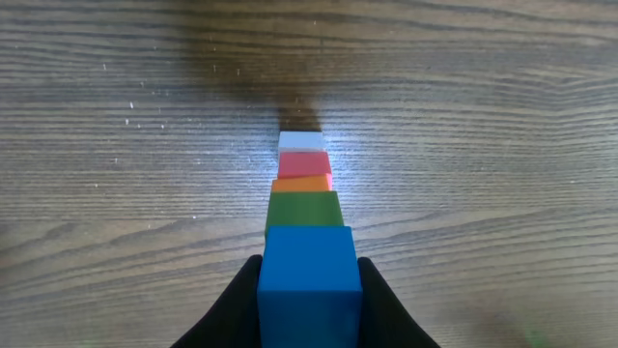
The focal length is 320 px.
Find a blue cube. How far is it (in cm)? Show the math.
Pixel: (310, 290)
Edge pixels: (258, 287), (360, 287)
Apparent size = 360 - 258 = 102 px
Physical size ≈ 2.5 cm
Distance = focal length * physical size / apparent size = 320 * 2.5 / 102 = 7.8 cm
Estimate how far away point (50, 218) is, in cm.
21.2
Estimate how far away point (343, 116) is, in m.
0.190
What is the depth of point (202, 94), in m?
0.181
